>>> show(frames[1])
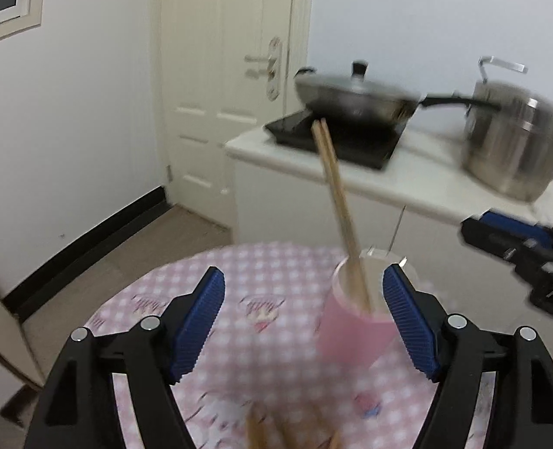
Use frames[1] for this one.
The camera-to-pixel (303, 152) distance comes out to 54.1cm.
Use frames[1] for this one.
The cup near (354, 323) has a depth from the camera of 20.5cm.
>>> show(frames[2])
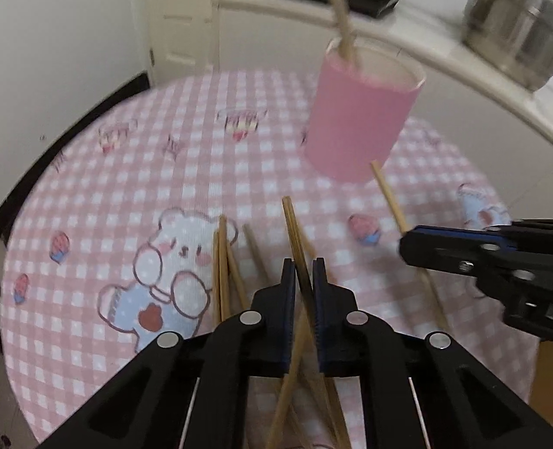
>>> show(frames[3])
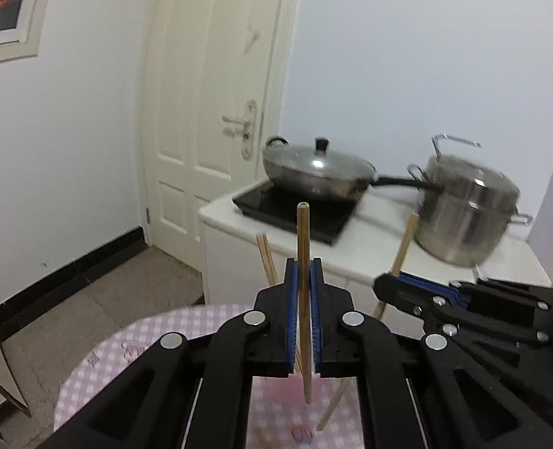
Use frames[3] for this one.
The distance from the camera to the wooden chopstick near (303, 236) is 13.4cm.
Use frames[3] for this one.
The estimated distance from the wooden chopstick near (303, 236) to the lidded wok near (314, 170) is 50.1cm.
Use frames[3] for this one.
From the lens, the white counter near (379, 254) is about 58.3cm away.
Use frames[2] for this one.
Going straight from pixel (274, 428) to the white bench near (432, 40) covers 58.5cm.
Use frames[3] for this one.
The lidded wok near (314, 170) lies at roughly 61.2cm from the camera.
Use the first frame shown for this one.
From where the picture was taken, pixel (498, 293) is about 39.1cm away.
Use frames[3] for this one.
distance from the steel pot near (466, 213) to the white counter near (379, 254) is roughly 22.6cm
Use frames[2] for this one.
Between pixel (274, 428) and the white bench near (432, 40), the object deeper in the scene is the white bench near (432, 40).
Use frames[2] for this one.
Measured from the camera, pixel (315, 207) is 22.0cm away.
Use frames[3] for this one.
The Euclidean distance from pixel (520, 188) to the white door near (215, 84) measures 129.1cm.
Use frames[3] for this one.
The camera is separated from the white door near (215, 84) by 104.2cm.
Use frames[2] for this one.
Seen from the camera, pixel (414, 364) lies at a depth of 6.2cm.
